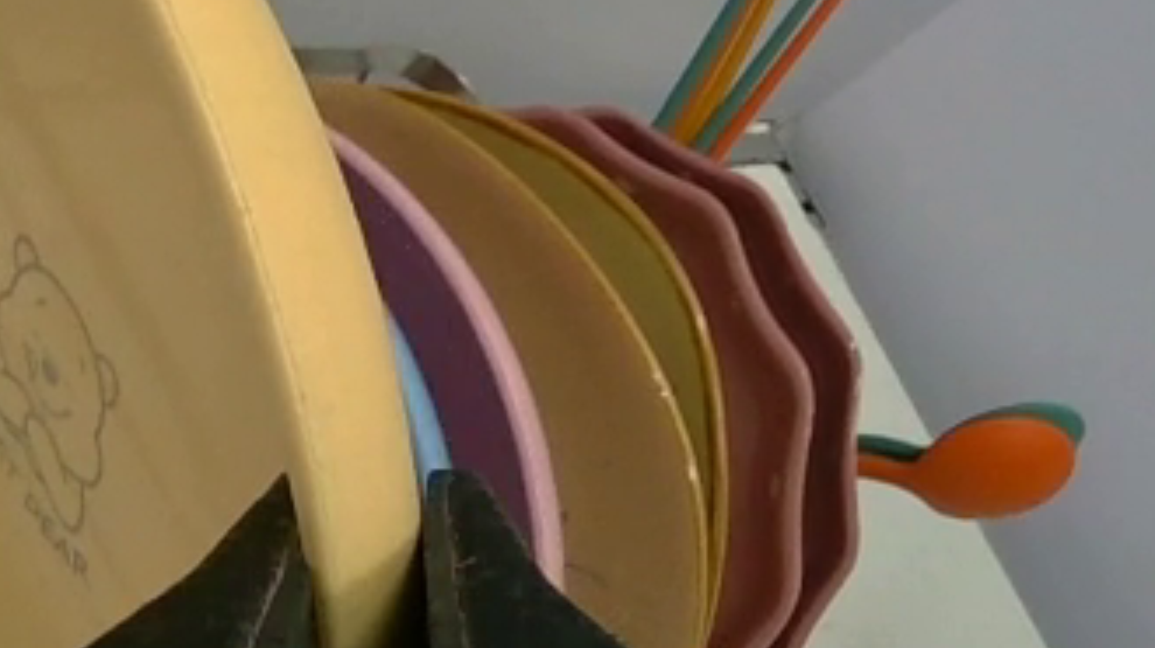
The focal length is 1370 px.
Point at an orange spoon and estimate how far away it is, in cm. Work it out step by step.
Location: (999, 464)
Edges: (893, 484), (1075, 448)
Size in the image = sqrt((1075 - 893)^2 + (484 - 448)^2) = 186 px
True size ≈ 5.1 cm
Distance = focal length * true size / size in the image = 1370 * 5.1 / 186 = 37.6 cm
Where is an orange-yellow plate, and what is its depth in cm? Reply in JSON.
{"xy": [12, 253], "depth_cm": 19.1}
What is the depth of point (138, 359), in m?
0.172
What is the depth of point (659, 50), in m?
0.662
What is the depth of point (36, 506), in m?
0.202
